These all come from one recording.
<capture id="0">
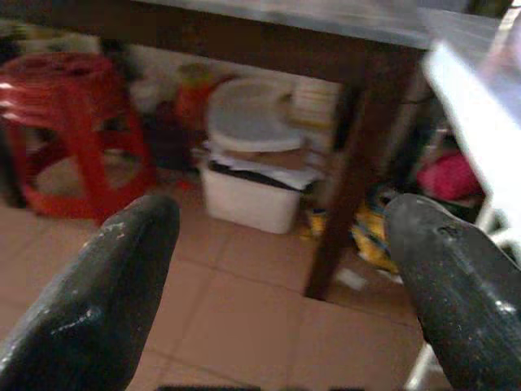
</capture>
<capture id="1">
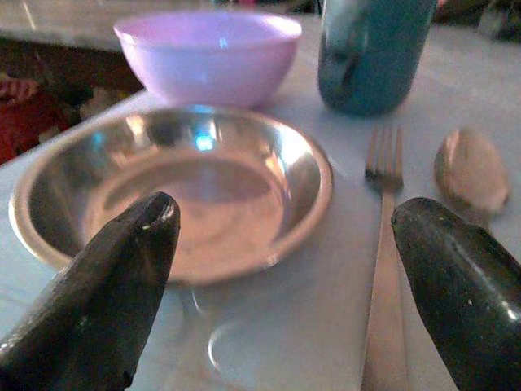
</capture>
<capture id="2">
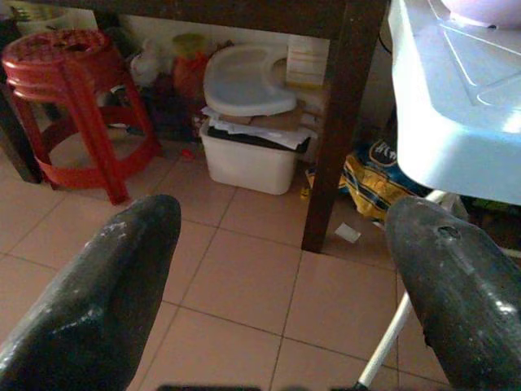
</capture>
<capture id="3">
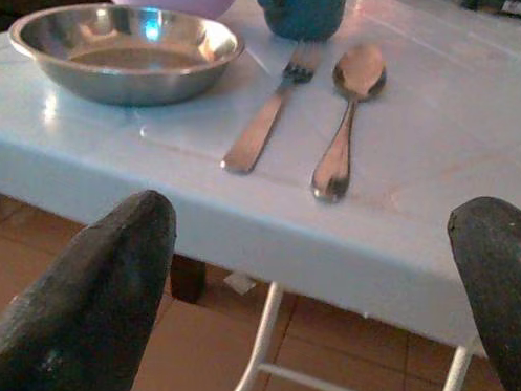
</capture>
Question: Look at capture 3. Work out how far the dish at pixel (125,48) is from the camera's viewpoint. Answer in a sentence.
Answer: I'd estimate 307 mm.

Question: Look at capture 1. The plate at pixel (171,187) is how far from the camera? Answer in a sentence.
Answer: I'd say 193 mm.

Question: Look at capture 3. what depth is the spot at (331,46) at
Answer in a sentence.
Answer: That's 378 mm.

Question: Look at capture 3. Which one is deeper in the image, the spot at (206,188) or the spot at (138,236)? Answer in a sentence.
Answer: I think the spot at (206,188).

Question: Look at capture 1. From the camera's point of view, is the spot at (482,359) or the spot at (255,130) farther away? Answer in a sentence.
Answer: The spot at (255,130) is farther.

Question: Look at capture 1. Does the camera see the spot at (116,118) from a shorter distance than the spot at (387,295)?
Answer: No

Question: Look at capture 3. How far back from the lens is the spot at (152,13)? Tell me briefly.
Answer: Close to 316 mm.

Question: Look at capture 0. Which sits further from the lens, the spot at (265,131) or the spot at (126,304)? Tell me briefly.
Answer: Looks like the spot at (265,131).

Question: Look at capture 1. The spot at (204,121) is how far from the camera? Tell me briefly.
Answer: Roughly 208 mm.

